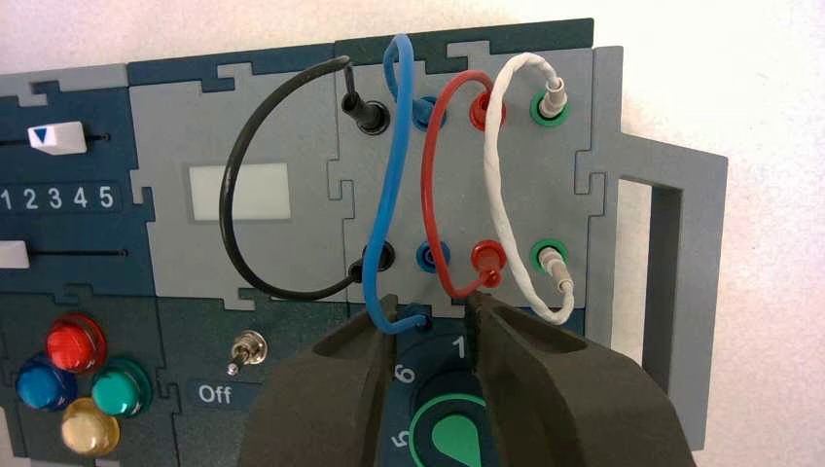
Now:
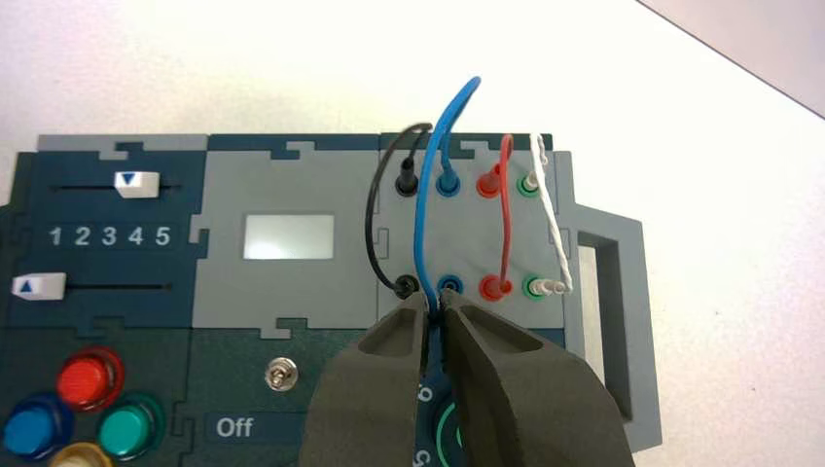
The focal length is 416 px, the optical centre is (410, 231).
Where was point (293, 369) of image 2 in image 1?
[260, 343]
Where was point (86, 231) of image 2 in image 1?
[31, 193]
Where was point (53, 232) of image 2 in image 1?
[2, 194]
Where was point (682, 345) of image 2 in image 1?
[770, 292]
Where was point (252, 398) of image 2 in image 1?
[226, 368]
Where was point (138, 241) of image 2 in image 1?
[84, 204]
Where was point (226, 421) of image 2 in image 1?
[206, 388]
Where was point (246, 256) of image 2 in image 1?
[197, 217]
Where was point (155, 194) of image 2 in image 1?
[82, 148]
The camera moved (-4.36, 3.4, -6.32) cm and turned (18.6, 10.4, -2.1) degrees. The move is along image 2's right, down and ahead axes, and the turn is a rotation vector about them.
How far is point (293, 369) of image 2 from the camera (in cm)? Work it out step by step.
In image 1: (260, 343)
Lens distortion: small
With the camera's turn undone = (260, 343) rotated by (-18.6, -10.4, 2.1) degrees = (124, 521)
Shift in x = 124 - 293 = -169 px
Pixels from centre = 124 - 410 = -286 px
Depth = (focal length · move right - pixels from centre · move ahead) / shift = (416 · (-4.36) - (-286) · (-6.32)) / (-169) = (-1813.76 - 1807.52) / (-169) = -3621.28 / (-169) = 21.4 cm
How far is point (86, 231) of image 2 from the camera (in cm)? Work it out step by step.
In image 1: (31, 193)
Lens distortion: small
With the camera's turn undone = (31, 193) rotated by (-18.6, -10.4, 2.1) degrees = (-147, 318)
Shift in x = -147 - 86 = -233 px
Pixels from centre = -147 - 410 = -557 px
Depth = (focal length · move right - pixels from centre · move ahead) / shift = (416 · (-4.36) - (-557) · (-6.32)) / (-233) = (-1813.76 - 3520.24) / (-233) = -5334 / (-233) = 22.9 cm
